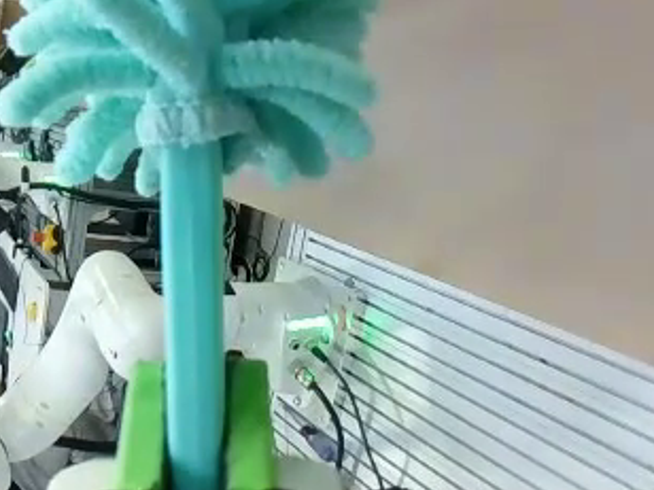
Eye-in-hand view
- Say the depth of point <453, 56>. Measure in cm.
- 86.6 cm
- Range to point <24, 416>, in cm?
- 106.9 cm
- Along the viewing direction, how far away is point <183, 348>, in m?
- 0.127 m
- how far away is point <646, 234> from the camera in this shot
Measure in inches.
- 25.8 in
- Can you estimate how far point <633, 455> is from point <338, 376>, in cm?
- 53.5 cm
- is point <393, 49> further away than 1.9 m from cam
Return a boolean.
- False
